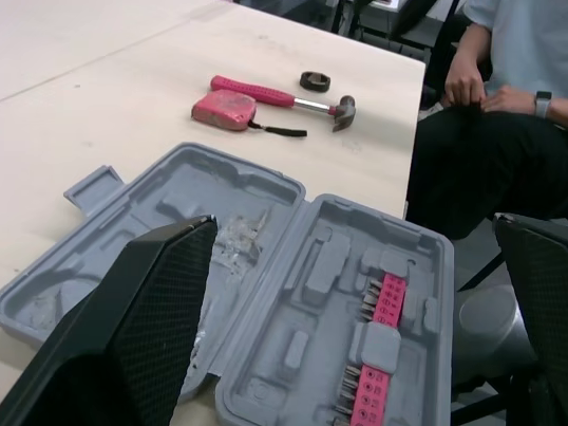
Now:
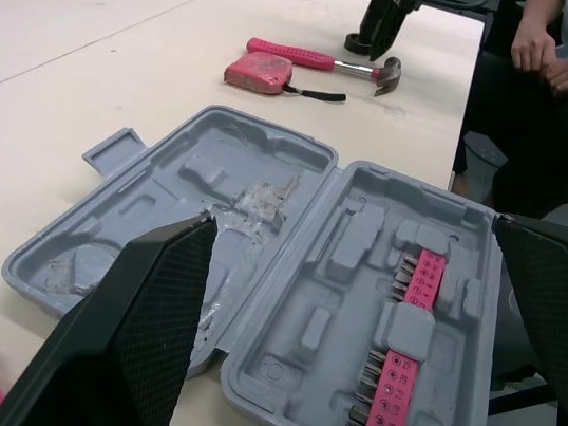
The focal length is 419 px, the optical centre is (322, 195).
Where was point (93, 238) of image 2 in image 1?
[77, 274]
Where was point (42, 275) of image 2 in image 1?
[27, 313]
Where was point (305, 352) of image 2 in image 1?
[288, 372]
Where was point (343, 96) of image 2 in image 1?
[304, 132]
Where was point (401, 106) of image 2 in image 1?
[357, 141]
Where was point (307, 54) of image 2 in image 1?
[269, 92]
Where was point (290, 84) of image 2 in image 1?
[254, 120]
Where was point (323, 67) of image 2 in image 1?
[284, 104]
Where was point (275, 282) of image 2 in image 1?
[257, 309]
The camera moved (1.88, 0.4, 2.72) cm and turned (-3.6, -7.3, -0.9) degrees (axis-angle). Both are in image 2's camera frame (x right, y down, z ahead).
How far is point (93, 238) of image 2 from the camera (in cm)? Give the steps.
In image 1: (77, 274)
Lens distortion: small
With the camera's turn undone = (77, 274) rotated by (3.6, 7.3, 0.9) degrees = (145, 240)
Parallax in x = 145 − 93 = 52 px
Pixels from centre = 145 − 322 = -177 px
Depth = (focal length × move right − pixels from centre × move ahead) / parallax = (419 × 1.88 − (-177) × 2.72) / 52 = (787.72 − (-481.44)) / 52 = 1269.16 / 52 = 24.4 cm
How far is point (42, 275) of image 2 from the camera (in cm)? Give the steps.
In image 1: (27, 313)
Lens distortion: small
With the camera's turn undone = (27, 313) rotated by (3.6, 7.3, 0.9) degrees = (103, 274)
Parallax in x = 103 − 42 = 61 px
Pixels from centre = 103 − 322 = -219 px
Depth = (focal length × move right − pixels from centre × move ahead) / parallax = (419 × 1.88 − (-219) × 2.72) / 61 = (787.72 − (-595.68)) / 61 = 1383.4 / 61 = 22.7 cm
